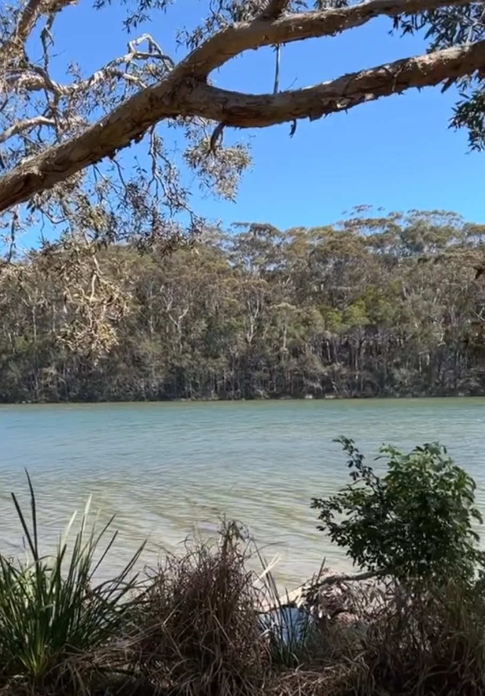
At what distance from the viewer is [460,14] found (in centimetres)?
419

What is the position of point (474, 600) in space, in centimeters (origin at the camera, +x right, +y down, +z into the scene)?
(106, 116, 353)

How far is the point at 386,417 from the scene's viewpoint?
34307 mm

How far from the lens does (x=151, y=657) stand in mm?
3284

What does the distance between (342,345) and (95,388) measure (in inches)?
712

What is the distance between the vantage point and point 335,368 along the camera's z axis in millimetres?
55438

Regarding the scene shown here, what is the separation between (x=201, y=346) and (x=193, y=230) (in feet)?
153

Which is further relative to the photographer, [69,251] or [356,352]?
[356,352]

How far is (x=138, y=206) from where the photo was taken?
738 centimetres

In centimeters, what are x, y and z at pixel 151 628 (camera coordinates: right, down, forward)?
(-40, 123, 334)

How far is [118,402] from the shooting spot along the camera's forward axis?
55.8 meters

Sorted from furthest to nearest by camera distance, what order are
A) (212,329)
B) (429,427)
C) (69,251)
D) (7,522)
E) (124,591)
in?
(212,329) → (429,427) → (7,522) → (69,251) → (124,591)

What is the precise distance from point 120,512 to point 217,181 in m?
6.62

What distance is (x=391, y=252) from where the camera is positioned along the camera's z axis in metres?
53.1

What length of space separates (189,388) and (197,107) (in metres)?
53.9

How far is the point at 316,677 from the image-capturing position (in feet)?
10.5

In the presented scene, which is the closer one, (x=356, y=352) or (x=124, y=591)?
(x=124, y=591)

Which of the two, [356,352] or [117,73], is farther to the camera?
[356,352]

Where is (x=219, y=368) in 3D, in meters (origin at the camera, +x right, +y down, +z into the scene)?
(-1.65, 1.44, 55.21)

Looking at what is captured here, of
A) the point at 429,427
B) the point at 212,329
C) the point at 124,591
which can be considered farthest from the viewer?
the point at 212,329

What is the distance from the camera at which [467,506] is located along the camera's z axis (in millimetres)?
4277

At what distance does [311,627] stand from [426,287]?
155ft

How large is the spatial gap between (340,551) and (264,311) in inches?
1794
